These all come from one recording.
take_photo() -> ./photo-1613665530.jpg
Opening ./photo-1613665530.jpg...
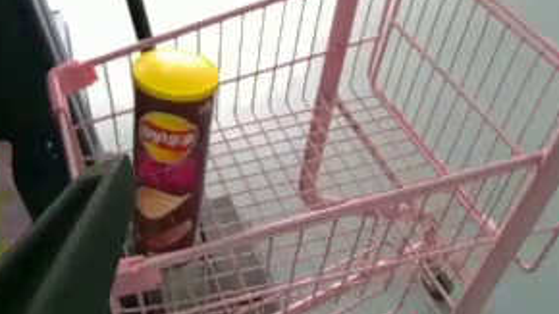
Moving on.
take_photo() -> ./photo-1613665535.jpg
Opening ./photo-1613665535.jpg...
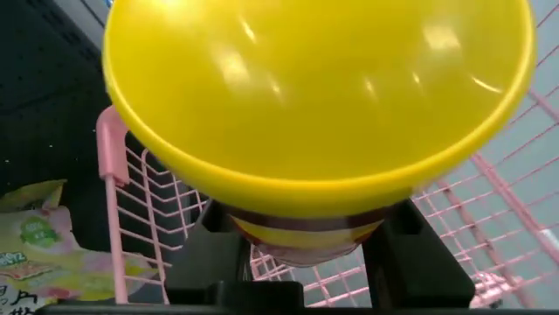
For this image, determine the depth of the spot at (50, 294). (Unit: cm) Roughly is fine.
35 cm
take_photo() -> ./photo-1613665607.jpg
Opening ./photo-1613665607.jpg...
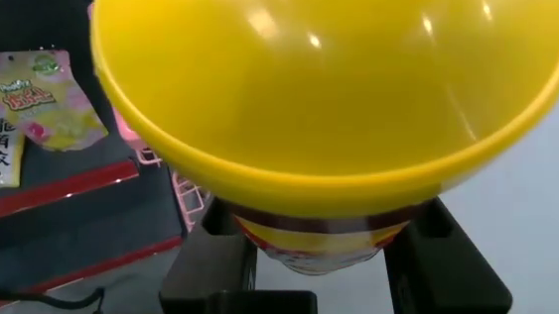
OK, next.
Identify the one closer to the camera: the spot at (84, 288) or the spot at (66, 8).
The spot at (66, 8)
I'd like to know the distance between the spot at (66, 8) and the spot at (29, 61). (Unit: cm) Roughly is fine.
19 cm
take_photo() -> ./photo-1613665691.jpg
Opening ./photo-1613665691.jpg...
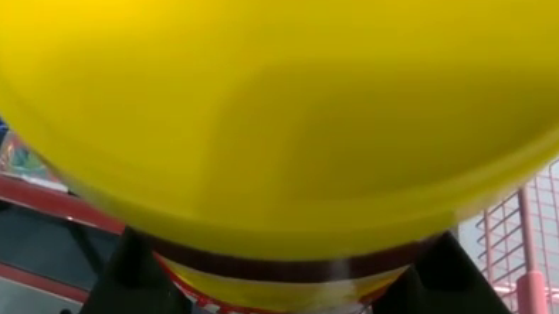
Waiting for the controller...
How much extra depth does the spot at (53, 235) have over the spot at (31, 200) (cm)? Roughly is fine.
34 cm
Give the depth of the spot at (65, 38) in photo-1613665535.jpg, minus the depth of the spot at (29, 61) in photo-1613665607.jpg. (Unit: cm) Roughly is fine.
-20 cm
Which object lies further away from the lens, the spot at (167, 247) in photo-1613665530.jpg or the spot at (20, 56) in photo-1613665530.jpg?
The spot at (20, 56) in photo-1613665530.jpg
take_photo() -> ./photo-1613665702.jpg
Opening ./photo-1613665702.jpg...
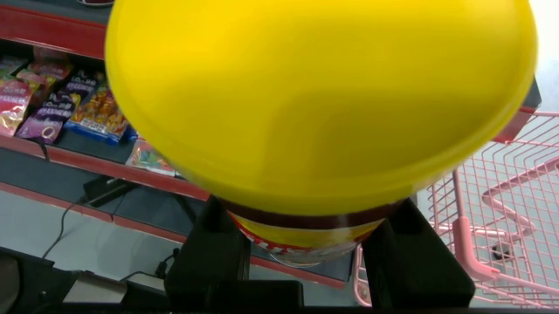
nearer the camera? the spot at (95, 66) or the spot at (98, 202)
The spot at (95, 66)
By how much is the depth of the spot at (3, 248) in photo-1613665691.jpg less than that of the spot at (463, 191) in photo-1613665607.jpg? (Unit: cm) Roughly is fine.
24 cm
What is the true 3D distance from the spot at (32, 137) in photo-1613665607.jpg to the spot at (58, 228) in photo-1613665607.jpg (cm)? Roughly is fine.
48 cm
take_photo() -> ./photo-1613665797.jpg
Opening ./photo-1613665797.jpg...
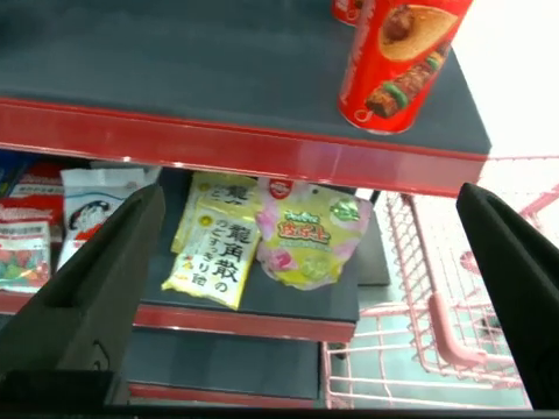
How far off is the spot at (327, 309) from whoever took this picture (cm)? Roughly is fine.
65 cm
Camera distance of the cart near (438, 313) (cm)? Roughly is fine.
44 cm
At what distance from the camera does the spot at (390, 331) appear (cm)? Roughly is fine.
116 cm
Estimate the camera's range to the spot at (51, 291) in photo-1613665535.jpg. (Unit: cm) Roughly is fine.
35 cm
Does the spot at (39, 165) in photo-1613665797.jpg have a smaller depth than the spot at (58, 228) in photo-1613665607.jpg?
Yes
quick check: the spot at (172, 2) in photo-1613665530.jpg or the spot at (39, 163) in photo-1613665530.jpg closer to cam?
The spot at (39, 163) in photo-1613665530.jpg
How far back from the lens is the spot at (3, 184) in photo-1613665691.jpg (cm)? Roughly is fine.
66 cm
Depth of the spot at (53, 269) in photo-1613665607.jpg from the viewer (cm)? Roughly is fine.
93 cm
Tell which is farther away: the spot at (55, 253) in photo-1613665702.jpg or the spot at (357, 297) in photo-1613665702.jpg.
The spot at (55, 253) in photo-1613665702.jpg
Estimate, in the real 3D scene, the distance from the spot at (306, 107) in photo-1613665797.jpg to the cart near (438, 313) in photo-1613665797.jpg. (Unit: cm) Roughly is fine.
29 cm
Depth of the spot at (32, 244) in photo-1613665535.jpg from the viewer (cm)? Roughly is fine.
28 cm
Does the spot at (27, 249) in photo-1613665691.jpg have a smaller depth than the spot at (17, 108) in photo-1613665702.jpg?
No
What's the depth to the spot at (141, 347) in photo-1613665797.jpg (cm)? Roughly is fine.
95 cm
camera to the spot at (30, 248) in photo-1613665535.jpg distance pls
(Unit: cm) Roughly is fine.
28 cm
